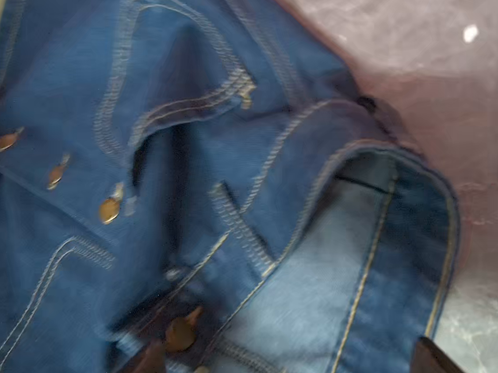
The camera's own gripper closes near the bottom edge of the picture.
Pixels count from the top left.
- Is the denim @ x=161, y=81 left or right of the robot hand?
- From what I can see, left.
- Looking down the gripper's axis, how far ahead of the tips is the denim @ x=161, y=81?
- Something like 139 millimeters.
